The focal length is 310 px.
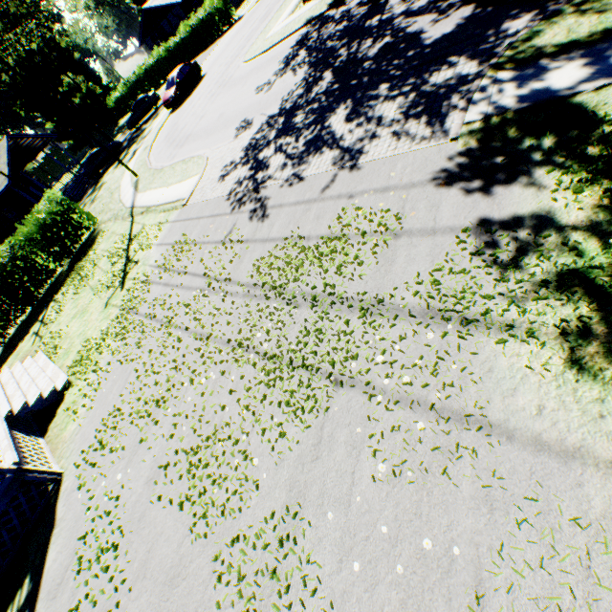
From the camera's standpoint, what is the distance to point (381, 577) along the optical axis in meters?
3.10

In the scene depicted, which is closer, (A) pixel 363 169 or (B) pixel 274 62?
(A) pixel 363 169

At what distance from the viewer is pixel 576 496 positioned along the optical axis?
265 centimetres

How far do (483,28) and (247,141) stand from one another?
8000mm

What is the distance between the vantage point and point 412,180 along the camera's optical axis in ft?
18.9

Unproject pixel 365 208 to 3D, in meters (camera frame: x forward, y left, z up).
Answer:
(6.09, -1.19, 1.93)

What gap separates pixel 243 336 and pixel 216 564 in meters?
3.53

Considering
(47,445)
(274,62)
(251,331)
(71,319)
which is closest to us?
(251,331)

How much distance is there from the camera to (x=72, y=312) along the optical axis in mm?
13219

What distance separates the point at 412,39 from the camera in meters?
8.62

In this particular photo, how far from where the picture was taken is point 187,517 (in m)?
4.71

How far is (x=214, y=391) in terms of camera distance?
581 cm

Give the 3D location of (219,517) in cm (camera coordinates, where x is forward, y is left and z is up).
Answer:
(442, 125, -306)

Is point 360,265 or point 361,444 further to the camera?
point 360,265

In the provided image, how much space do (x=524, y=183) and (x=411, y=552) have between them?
495cm

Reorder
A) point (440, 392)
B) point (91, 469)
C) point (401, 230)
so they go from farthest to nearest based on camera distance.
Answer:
point (91, 469)
point (401, 230)
point (440, 392)

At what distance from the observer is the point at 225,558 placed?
4.07m

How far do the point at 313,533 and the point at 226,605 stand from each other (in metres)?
1.46

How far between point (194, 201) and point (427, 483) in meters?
11.8

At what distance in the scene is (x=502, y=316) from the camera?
370cm

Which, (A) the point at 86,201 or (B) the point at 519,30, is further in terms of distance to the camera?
(A) the point at 86,201

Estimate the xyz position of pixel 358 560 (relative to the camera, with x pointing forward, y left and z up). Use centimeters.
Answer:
(327, -56, -272)

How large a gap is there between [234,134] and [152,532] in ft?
45.5
